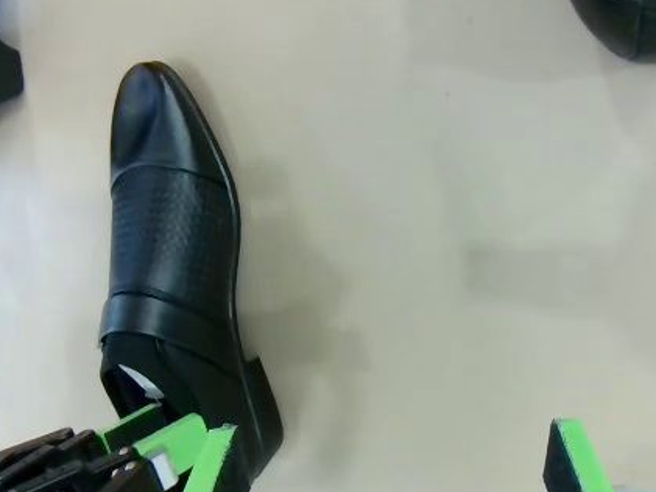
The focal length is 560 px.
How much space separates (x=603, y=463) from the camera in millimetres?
278

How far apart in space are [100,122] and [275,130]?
5.96 inches

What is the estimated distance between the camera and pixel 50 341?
47.3 centimetres

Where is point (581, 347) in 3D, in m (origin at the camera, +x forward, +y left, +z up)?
(0.272, -0.132, -0.053)

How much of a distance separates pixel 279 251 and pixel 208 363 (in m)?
0.08

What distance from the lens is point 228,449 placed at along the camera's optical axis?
0.415 ft

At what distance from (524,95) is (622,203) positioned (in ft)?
0.23

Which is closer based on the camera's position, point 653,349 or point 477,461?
point 653,349

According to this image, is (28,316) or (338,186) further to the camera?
(28,316)

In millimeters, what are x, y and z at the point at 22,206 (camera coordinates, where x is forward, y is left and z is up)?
(451, 270, 37)

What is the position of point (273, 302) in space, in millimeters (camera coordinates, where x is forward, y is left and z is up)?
(351, 34, -35)

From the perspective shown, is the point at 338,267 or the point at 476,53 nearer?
the point at 476,53

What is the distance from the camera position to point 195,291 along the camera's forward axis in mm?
307

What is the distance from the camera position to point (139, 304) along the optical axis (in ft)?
0.96

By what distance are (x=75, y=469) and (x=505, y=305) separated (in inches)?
8.88

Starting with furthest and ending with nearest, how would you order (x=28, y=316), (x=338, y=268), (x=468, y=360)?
(x=28, y=316) > (x=338, y=268) > (x=468, y=360)

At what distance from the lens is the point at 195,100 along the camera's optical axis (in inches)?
13.60

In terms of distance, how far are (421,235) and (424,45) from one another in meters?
0.10

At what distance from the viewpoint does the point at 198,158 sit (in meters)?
0.32

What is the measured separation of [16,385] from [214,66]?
40.8 cm

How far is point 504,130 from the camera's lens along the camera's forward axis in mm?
269

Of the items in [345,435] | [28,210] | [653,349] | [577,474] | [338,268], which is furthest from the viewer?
[28,210]

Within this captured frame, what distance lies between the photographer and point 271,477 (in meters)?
0.39
